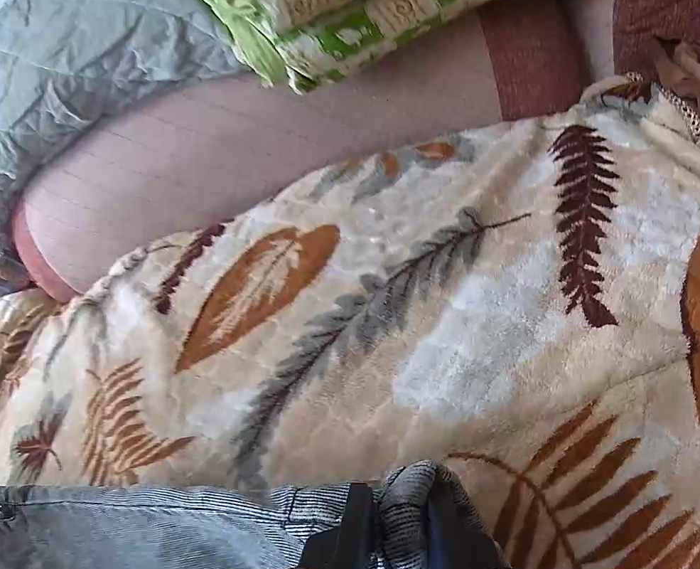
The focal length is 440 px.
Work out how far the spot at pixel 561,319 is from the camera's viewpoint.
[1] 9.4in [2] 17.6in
[1] 9.4in
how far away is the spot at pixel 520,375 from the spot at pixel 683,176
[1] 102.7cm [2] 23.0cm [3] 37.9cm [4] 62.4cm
[2] 23.0cm
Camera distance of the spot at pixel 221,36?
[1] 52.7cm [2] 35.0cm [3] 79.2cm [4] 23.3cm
[2] 35.0cm
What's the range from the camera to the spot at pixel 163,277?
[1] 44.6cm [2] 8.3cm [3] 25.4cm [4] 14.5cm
[1] 44.6cm
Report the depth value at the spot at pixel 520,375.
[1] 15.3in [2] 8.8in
[2] 8.8in
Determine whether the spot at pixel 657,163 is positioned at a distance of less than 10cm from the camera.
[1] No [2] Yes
[1] No
